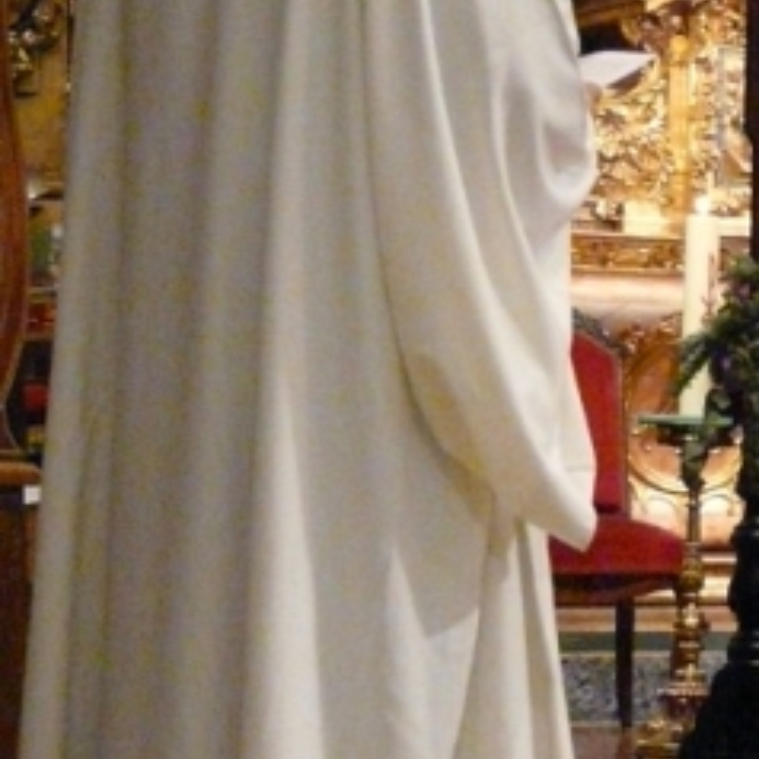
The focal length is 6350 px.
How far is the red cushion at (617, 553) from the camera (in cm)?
1191.7
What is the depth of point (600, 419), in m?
12.41
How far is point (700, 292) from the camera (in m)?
10.45
